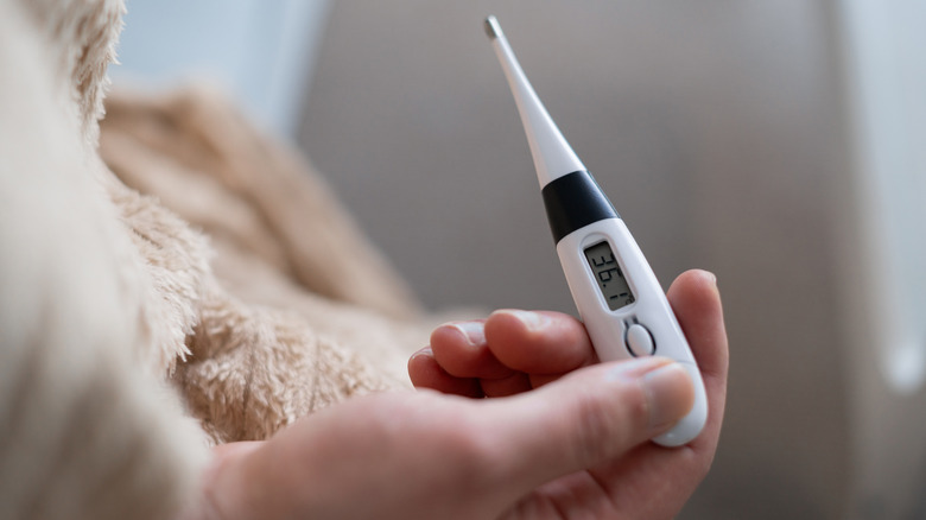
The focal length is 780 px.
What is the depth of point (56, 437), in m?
0.13
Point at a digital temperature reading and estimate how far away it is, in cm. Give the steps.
Location: (609, 276)
Endpoints: (595, 245), (623, 305)
Size in the image = √((623 - 595)² + (305 - 245)²) = 66 px
Actual size ≈ 1.8 cm
Distance = focal length · actual size / size in the image = 780 · 1.8 / 66 = 21.3 cm
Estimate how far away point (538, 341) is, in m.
0.20
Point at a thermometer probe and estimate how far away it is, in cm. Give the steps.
Location: (600, 252)
Endpoints: (486, 20), (692, 437)
Size in the image = √((692 - 486)² + (437 - 20)²) = 465 px
Actual size ≈ 12.3 cm
Distance = focal length · actual size / size in the image = 780 · 12.3 / 465 = 20.6 cm
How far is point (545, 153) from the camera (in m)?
0.22
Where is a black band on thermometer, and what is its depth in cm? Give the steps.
Location: (575, 203)
Endpoints: (546, 209), (606, 197)
Size in the image = √((606 - 546)² + (209 - 197)²) = 61 px
Actual size ≈ 1.6 cm
Distance = focal length · actual size / size in the image = 780 · 1.6 / 61 = 20.5 cm
